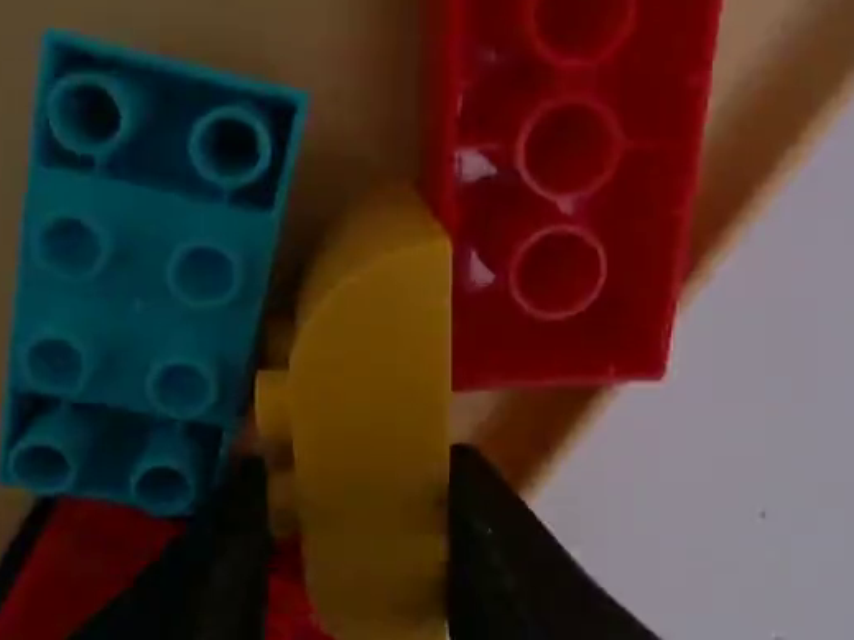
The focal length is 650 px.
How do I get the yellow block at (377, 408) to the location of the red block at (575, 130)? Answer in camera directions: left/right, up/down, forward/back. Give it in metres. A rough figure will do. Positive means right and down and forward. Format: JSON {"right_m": 0.02, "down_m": -0.03, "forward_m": 0.00}
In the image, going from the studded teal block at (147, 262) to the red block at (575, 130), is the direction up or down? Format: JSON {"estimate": "up"}
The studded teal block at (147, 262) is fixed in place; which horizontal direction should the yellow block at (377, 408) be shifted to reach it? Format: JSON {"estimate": "left"}
